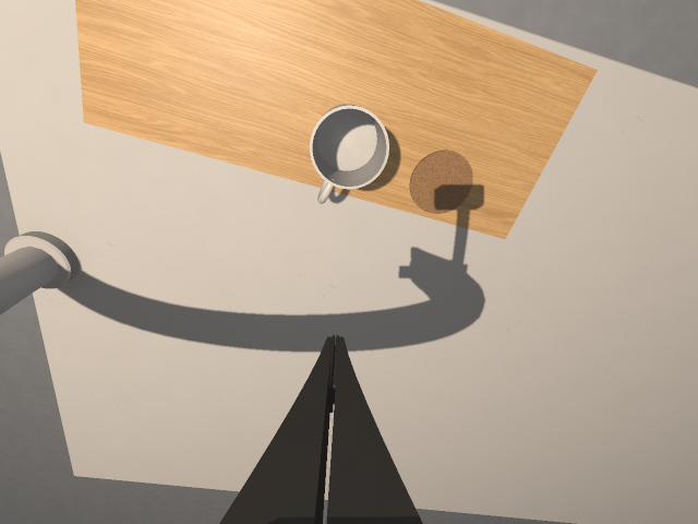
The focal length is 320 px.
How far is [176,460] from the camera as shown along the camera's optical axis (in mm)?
736

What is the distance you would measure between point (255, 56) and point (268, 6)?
0.05 metres

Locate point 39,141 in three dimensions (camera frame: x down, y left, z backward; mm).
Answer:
(-159, 408, -424)

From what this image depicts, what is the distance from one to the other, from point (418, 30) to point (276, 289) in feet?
1.36

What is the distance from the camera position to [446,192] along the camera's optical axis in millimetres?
471

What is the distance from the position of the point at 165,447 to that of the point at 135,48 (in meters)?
0.76

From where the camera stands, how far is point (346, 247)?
0.51 m

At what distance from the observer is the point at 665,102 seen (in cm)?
43.0

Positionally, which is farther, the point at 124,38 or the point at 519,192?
the point at 519,192

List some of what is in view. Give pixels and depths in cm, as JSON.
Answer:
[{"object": "mug", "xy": [348, 149], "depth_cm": 43.8}, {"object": "coaster", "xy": [441, 181], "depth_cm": 46.3}]

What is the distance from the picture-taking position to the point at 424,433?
2.381ft

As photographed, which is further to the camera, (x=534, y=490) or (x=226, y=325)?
(x=534, y=490)

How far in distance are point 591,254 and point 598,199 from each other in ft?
0.32

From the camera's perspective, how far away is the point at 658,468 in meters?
0.82

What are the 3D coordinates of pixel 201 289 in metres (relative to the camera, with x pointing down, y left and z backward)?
(0.046, 0.246, -0.535)

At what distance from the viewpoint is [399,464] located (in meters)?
0.77

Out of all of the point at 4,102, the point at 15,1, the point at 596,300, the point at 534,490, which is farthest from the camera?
the point at 534,490

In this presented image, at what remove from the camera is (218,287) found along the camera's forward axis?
21.03 inches
